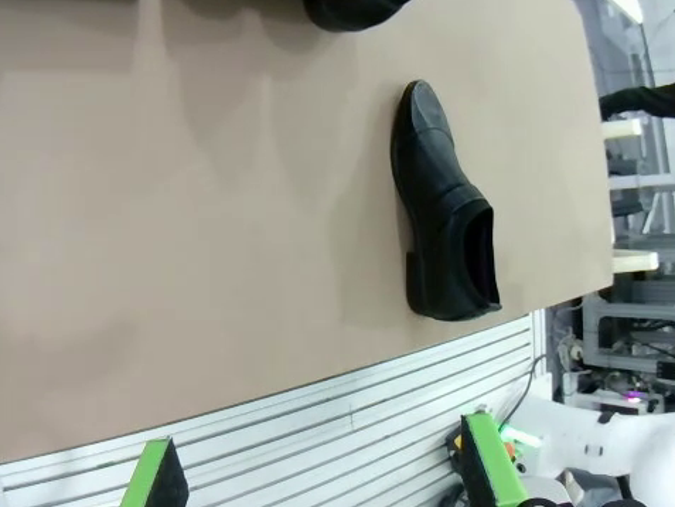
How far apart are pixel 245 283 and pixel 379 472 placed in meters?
0.442

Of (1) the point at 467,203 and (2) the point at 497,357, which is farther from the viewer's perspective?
(2) the point at 497,357

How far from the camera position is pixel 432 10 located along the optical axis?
629 millimetres

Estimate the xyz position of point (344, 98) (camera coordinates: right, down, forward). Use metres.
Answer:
(0.009, -0.167, 0.537)

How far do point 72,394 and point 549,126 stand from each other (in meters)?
0.790

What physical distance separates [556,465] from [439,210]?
60.0 cm

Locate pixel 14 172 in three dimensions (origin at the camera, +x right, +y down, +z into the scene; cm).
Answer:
(-24.6, -6.7, 33.8)

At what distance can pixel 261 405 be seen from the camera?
62.1 cm

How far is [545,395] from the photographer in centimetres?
100.6

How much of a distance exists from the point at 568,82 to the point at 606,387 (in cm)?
242.7

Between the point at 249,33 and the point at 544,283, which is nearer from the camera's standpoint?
the point at 249,33

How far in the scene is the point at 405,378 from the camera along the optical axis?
77.3 cm

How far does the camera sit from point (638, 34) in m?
3.523

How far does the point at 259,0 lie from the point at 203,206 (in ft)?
0.722

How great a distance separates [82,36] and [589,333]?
9.367 ft

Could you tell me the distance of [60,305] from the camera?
360 mm

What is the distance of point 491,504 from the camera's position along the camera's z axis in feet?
0.337

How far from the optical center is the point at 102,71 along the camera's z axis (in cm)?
38.0

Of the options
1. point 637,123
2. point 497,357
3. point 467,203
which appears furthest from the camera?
point 637,123

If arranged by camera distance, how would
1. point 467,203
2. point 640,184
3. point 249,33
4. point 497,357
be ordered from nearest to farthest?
point 249,33 → point 467,203 → point 497,357 → point 640,184

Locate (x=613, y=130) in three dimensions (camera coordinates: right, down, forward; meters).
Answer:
(0.762, -0.349, 1.260)

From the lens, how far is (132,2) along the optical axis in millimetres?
394
